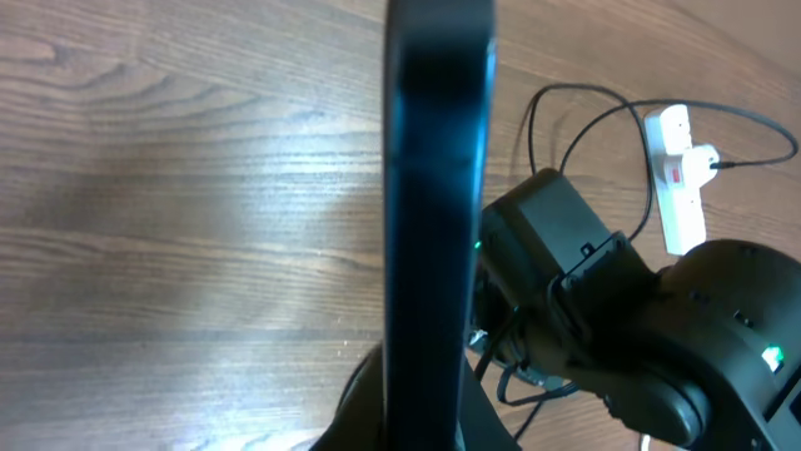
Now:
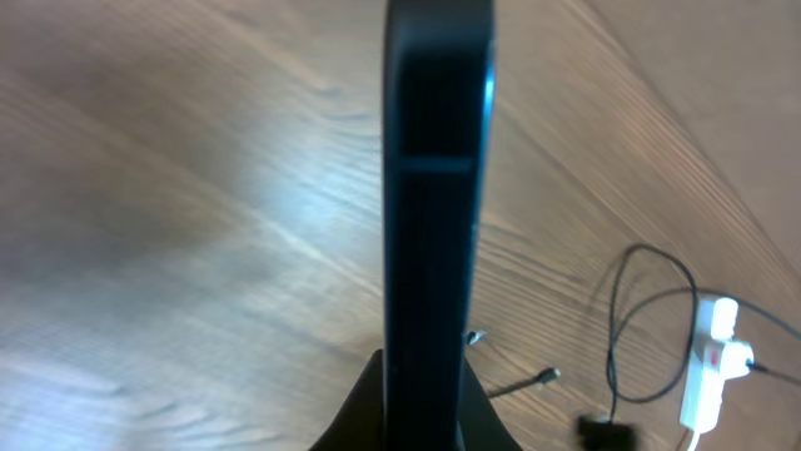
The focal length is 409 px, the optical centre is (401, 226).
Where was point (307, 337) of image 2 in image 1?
[185, 334]
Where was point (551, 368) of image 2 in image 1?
hidden
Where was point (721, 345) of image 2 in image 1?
[679, 157]
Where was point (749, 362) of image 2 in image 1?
[713, 163]
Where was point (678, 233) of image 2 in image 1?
[590, 56]
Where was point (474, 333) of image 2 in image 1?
hidden
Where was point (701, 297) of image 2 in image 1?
[644, 117]
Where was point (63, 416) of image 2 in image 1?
out of view
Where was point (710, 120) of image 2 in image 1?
out of view
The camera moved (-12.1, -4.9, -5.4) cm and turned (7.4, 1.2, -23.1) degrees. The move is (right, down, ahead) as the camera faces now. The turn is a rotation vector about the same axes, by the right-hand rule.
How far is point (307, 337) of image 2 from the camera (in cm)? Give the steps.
Same point in image 1: (185, 334)
Lens distortion: small
Without the rotation = (185, 334) rotated by (-7.4, -1.2, 23.1) degrees = (131, 292)
Shift in x = 131 − 307 = -176 px
Pixels from centre = 131 − 401 = -270 px
Depth = (focal length × move right − pixels from centre × move ahead) ÷ shift = (409 × (-12.1) − (-270) × (-5.4)) ÷ (-176) = (-4948.9 − 1458) ÷ (-176) = -6406.9 ÷ (-176) = 36.4 cm
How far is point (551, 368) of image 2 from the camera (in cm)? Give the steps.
Same point in image 1: hidden, so can't triangulate
Depth by eye ≈ 49.3 cm
